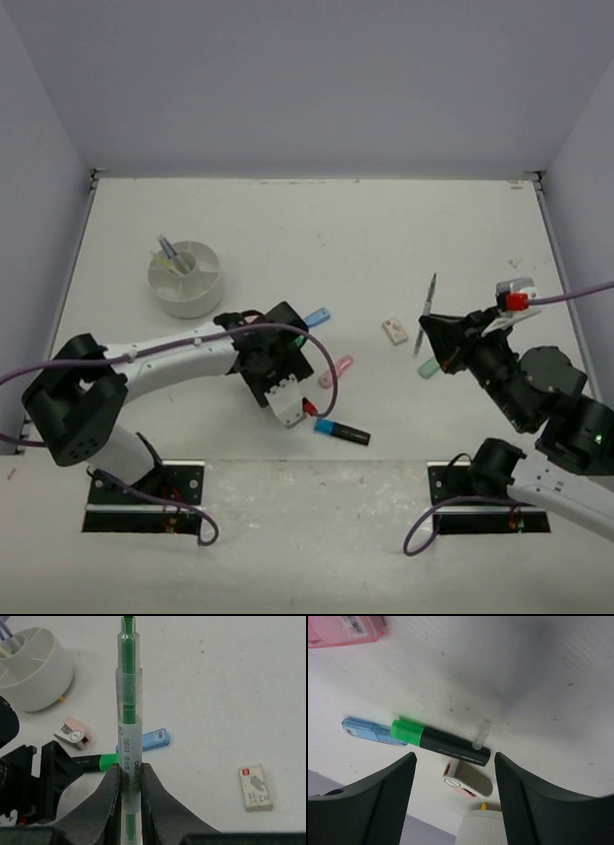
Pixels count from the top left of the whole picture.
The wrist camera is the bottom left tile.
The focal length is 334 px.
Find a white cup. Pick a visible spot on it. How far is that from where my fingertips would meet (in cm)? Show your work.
Where the fingertips would meet: pixel (131, 763), depth ≈ 14.9 cm
White cup: pixel (30, 670), depth ≈ 59.2 cm
Ahead = object depth - fingertip depth = 59.2 - 14.9 = 44.3 cm
Right of the fingertips ≈ -18.5 cm
Down from the fingertips ≈ -11.2 cm
Total distance = sqrt(ahead^2 + right^2 + down^2) = sqrt(44.3^2 + (-18.5)^2 + (-11.2)^2) = 49.3 cm
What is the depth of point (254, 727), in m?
0.473
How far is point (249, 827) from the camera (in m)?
0.400
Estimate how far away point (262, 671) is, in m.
0.520
